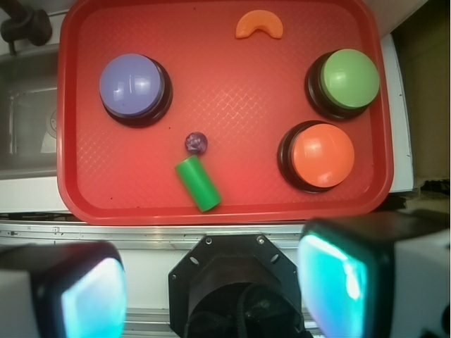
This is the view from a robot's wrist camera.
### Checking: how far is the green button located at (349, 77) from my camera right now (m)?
about 0.259 metres

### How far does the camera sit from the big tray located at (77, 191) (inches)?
about 11.1 inches

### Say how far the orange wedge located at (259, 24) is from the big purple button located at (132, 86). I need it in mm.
about 178 millimetres

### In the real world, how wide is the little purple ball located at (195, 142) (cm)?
about 2.6 centimetres

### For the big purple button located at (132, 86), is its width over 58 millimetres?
yes

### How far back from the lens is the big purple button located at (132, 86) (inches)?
about 9.9 inches

